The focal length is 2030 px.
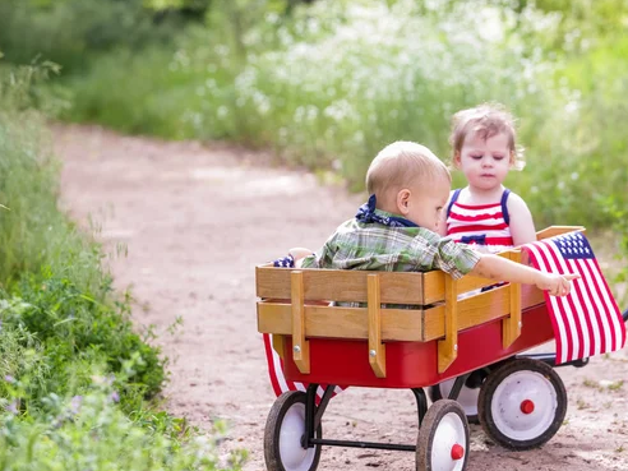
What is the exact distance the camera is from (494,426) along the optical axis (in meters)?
8.39

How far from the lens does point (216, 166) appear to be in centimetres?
2532

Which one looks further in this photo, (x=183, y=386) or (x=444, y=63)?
(x=444, y=63)

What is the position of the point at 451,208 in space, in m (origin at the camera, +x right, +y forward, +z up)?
(0.62, 9.14, 0.12)

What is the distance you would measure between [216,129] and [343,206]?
901cm

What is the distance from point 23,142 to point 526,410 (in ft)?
15.1

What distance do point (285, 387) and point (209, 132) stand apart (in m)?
20.4

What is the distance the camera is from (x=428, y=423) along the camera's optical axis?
23.5ft

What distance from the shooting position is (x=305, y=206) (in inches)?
793

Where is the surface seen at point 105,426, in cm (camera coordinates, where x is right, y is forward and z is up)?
(-64, 620, -58)

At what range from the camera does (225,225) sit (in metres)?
19.0

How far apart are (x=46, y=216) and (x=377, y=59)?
1185 centimetres

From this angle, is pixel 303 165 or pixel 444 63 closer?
pixel 444 63

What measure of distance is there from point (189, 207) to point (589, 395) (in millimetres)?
11027

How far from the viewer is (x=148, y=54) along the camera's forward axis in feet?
126

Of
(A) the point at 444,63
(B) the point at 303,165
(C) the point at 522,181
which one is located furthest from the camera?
(B) the point at 303,165

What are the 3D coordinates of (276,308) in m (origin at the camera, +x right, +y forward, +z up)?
(-0.14, 7.42, -0.27)

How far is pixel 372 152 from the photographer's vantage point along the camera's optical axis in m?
20.4

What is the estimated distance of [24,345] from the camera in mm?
8842

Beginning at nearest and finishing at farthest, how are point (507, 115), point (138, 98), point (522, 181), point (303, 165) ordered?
point (507, 115) < point (522, 181) < point (303, 165) < point (138, 98)

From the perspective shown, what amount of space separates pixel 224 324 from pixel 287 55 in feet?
52.2

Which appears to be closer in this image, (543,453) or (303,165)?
(543,453)

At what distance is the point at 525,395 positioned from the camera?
27.5ft
